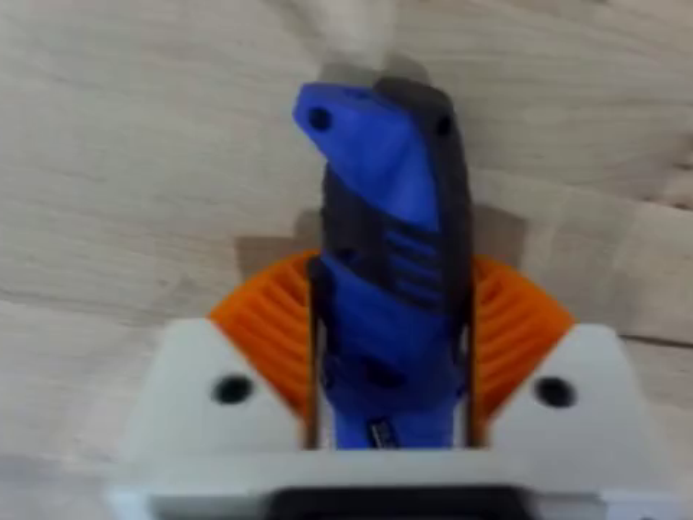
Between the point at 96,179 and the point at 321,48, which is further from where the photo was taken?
the point at 96,179

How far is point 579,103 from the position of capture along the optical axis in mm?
168

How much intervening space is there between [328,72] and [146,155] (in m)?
0.069

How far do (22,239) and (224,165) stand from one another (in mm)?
85

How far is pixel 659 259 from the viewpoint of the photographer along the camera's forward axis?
19.8 centimetres

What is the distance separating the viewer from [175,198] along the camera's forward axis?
19.3cm

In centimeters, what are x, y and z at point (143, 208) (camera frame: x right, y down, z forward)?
(-7.3, -1.9, 19.6)

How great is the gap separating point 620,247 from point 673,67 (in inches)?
2.63

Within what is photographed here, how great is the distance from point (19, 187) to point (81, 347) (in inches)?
2.93

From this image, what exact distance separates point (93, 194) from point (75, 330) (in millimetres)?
67

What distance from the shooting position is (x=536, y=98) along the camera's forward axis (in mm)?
168

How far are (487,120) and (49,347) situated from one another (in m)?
0.201

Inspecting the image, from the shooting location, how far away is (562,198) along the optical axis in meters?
0.186

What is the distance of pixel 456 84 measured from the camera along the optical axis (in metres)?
0.167

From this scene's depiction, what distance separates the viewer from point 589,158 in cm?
17.8

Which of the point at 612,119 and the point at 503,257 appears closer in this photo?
the point at 612,119

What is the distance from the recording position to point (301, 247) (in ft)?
0.661

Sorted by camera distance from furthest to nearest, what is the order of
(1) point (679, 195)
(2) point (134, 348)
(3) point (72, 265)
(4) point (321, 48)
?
(2) point (134, 348), (3) point (72, 265), (1) point (679, 195), (4) point (321, 48)

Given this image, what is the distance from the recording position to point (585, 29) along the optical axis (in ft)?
0.512

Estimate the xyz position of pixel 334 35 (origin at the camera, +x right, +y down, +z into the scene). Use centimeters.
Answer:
(-0.4, -6.9, 16.1)

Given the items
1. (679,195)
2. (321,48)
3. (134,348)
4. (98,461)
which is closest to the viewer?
(321,48)

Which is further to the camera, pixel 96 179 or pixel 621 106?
pixel 96 179

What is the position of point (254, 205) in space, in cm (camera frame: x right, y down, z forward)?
(-3.3, -2.0, 19.3)
